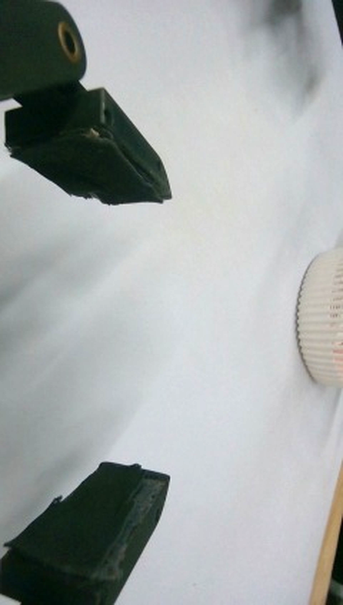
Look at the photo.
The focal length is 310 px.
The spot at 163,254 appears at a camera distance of 18.4 cm.
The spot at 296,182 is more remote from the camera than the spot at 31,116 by 24.9 cm.
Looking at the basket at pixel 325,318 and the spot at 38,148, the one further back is the basket at pixel 325,318.
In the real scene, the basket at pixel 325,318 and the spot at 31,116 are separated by 26.7 cm, point to point.
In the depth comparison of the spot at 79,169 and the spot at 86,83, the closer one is the spot at 79,169.
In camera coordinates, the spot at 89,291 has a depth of 14.9 cm.
